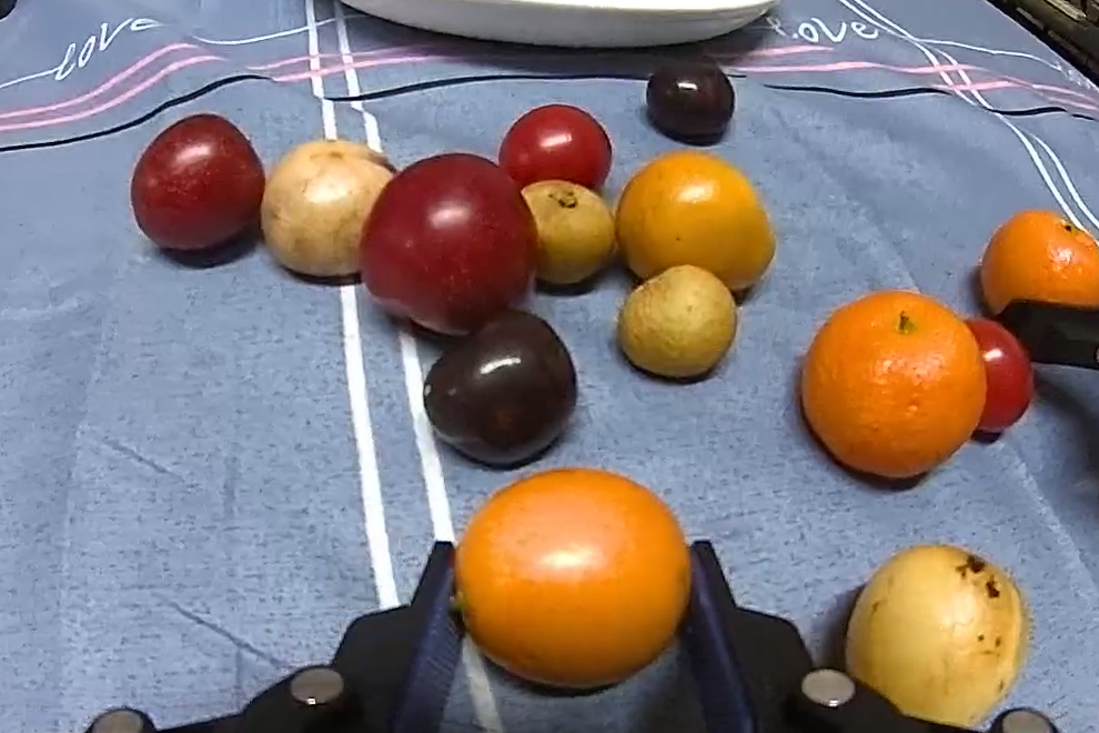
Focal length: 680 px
Prompt: Starting from the middle of the photo, should the arm slide left or right to touch the big mandarin near (890,384)?
Response: right

Prompt: If a cloth is pulled across the picture starting from the left edge, which gets covered first: the dark plum near (500,387) or the big mandarin near (890,384)?
Response: the dark plum

Prompt: To decrease the gap between the dark plum near (500,387) and the spotted yellow fruit near (936,633) by moving only the dark plum near (500,387), do I sweep it left or right in the image?
Response: right

Prompt: Zoomed in at the bottom of this image and scrolling up, which of the big mandarin near (890,384) or the spotted yellow fruit near (936,633) comes into view first?
Response: the spotted yellow fruit

Prompt: Which direction of camera yaw, right or left, would bring the spotted yellow fruit near (936,633) closer to the middle of the image?
Response: right

